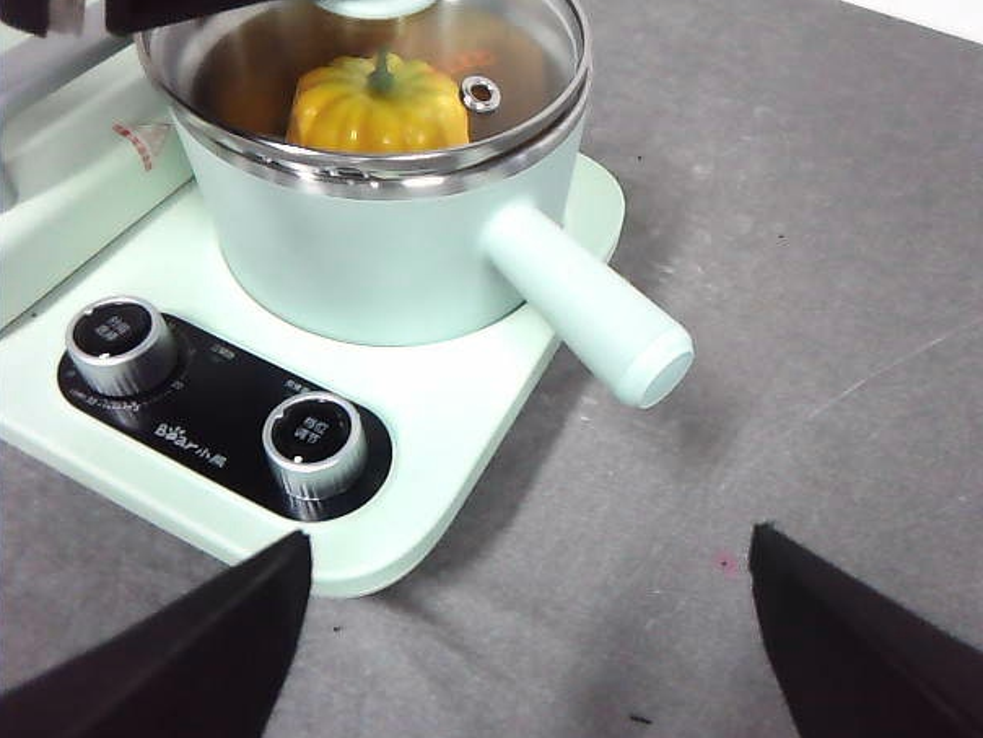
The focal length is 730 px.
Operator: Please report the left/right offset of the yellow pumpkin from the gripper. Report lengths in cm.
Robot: left: 6.0 cm
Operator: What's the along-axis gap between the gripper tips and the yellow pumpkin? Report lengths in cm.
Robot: 22.9 cm
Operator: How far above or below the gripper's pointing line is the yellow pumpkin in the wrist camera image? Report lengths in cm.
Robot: up: 6.7 cm
